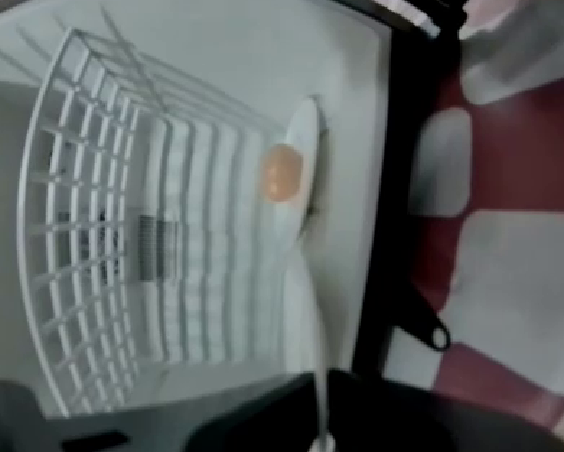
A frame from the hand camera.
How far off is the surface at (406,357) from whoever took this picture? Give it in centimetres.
11.2 cm
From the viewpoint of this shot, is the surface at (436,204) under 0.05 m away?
no
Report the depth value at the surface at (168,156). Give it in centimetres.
27.6 cm
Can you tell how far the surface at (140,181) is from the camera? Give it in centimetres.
27.1 cm
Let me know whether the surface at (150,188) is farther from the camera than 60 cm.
no
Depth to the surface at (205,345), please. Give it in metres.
0.284 m
